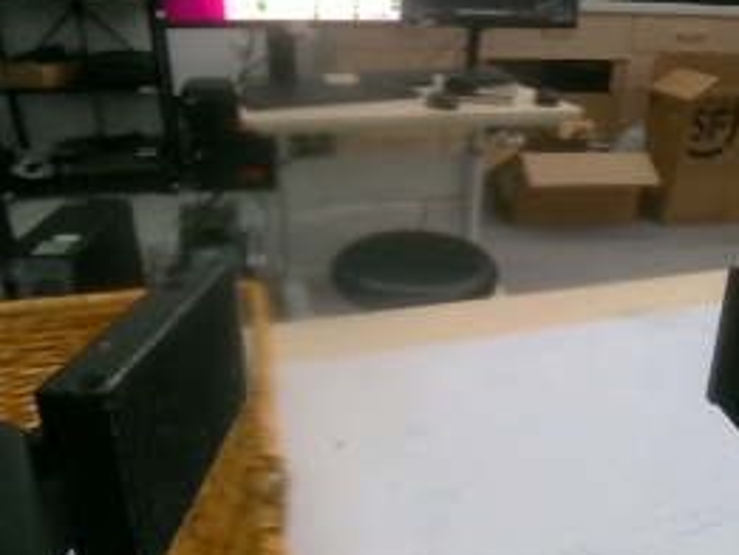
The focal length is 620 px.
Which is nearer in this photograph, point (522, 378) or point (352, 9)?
point (522, 378)

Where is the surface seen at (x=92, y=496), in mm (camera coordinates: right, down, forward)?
(-30, 24, 69)

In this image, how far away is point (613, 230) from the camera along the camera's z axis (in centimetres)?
238.4

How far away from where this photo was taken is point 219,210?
1643 mm

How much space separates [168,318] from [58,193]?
2.931 m

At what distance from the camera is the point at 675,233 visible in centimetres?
237.1

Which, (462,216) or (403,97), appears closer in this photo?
(403,97)

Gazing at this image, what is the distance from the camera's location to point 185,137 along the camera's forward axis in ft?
8.910

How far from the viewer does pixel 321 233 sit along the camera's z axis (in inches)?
83.35

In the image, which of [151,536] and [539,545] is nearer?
[151,536]

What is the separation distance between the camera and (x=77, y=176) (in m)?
2.710

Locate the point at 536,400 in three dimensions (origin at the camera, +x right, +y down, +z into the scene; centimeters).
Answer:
(11.1, 8.1, 39.8)

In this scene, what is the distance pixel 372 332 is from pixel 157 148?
2.646 metres

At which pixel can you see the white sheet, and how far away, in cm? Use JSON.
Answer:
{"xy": [525, 434], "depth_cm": 36.8}

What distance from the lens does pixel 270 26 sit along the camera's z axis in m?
1.508

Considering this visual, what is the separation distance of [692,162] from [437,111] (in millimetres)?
1472

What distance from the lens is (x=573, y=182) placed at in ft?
7.418

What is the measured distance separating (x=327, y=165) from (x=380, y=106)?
42.9 cm
